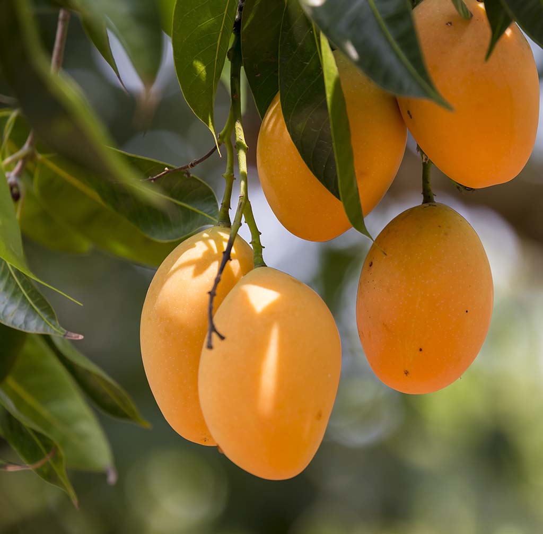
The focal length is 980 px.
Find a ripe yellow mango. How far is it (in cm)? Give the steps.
Location: (185, 324)
Edge pixels: (169, 423), (205, 229)
Size in pixels = sqrt((205 - 169)^2 + (423 - 229)^2) = 197 px
True size ≈ 7.0 cm
Depth = focal length * true size / size in pixels = 980 * 7.0 / 197 = 34.8 cm
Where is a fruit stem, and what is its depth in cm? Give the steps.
Location: (244, 178)
Edge pixels: (222, 338), (241, 1)
Size in pixels = sqrt((241 - 222)^2 + (338 - 1)^2) = 338 px
True size ≈ 12.9 cm
Depth = focal length * true size / size in pixels = 980 * 12.9 / 338 = 37.4 cm
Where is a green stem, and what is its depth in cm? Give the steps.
Location: (227, 173)
Edge pixels: (225, 227), (230, 108)
Size in pixels = sqrt((230 - 225)^2 + (227 - 108)^2) = 119 px
True size ≈ 4.6 cm
Depth = focal length * true size / size in pixels = 980 * 4.6 / 119 = 37.9 cm
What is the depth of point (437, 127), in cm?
34.1
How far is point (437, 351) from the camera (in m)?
0.372
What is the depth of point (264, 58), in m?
0.385
